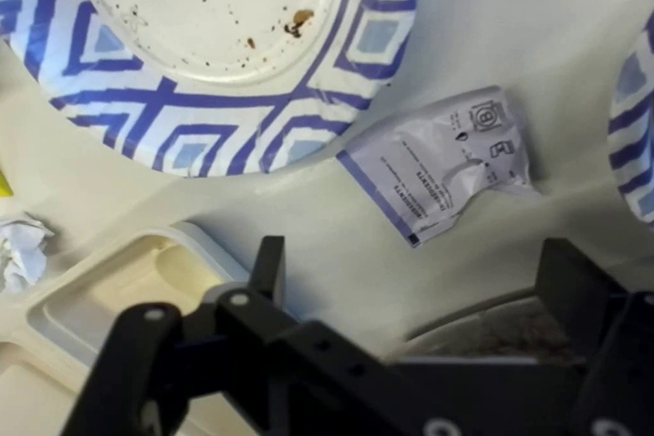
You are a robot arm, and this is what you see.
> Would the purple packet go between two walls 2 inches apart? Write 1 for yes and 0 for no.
0
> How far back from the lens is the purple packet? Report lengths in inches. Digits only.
8
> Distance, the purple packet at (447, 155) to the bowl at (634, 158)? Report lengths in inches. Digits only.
3
